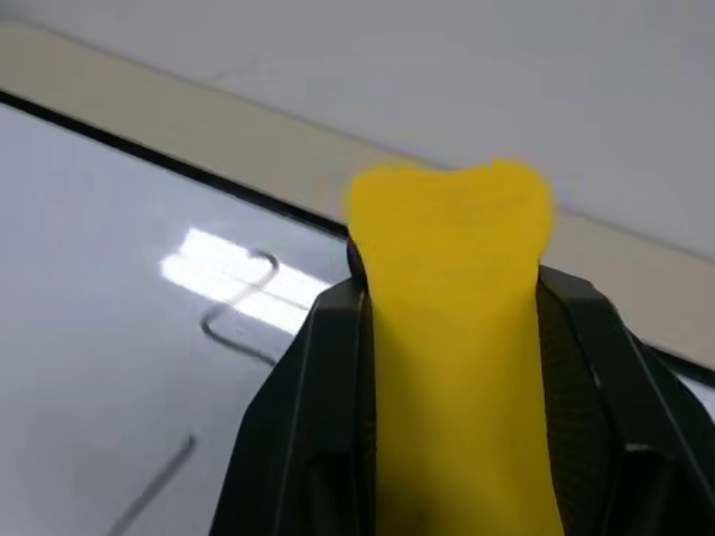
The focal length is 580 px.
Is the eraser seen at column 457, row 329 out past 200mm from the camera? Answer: no
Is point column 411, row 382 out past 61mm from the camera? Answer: yes
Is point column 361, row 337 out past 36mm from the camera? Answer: yes
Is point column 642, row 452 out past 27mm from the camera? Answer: yes
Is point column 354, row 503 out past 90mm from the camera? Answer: no
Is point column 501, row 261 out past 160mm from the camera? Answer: no
